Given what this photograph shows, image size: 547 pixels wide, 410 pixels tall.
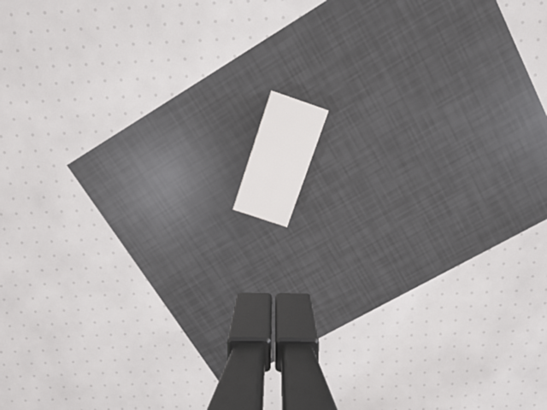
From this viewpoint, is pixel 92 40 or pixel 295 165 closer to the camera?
pixel 295 165

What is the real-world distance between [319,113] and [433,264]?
0.20 meters

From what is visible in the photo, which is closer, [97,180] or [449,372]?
[97,180]

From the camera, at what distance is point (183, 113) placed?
382 millimetres

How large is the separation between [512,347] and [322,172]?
283 mm

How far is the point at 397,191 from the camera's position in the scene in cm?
39.6

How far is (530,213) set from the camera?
40.0cm

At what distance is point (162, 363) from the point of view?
440 millimetres

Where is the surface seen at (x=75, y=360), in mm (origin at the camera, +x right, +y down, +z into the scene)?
(-217, 171, 440)

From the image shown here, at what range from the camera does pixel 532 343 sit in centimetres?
43.1

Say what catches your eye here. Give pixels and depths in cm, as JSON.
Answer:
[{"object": "block", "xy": [279, 158], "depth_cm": 34.2}]

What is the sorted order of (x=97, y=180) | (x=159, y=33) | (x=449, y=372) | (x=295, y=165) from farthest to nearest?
(x=449, y=372), (x=97, y=180), (x=159, y=33), (x=295, y=165)

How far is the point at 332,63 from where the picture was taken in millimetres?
371

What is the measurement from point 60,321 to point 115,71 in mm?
269

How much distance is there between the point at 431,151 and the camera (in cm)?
38.8

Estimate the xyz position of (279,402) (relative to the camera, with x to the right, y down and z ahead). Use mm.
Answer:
(7, 222, 450)

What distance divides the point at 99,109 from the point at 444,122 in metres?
0.33

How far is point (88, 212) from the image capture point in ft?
1.32
